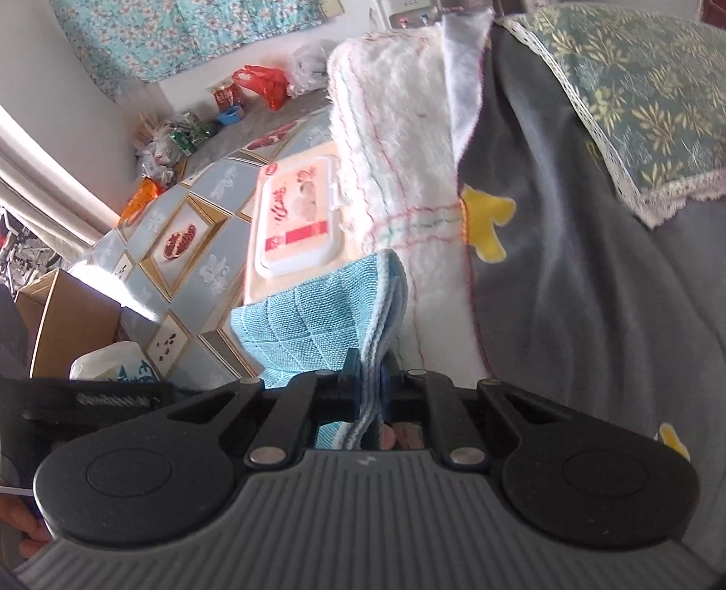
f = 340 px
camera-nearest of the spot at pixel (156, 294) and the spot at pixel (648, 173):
the spot at pixel (648, 173)
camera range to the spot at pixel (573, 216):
198 millimetres
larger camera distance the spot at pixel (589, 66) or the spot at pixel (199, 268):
the spot at pixel (199, 268)
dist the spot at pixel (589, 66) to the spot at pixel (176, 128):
1924 millimetres
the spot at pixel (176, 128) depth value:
1515 millimetres
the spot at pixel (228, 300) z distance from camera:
335 millimetres
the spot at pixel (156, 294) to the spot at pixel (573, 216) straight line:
463 millimetres
